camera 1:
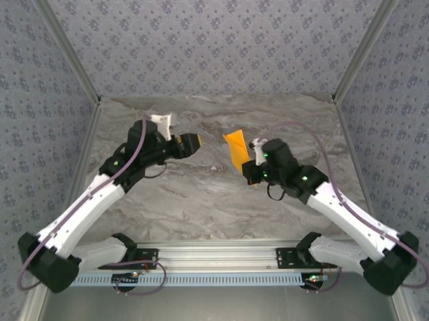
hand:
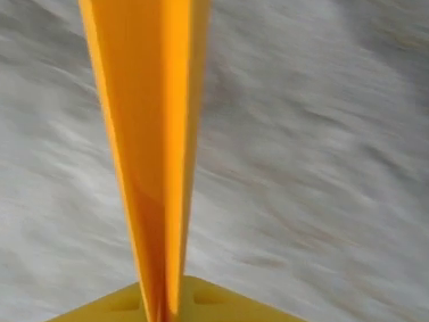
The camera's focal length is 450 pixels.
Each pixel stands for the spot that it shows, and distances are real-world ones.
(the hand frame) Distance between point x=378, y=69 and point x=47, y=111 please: Best guess: 23.7 centimeters.
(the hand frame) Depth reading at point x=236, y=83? 31.4 centimeters or so.
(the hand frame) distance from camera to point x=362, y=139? That's 29.5 centimeters.
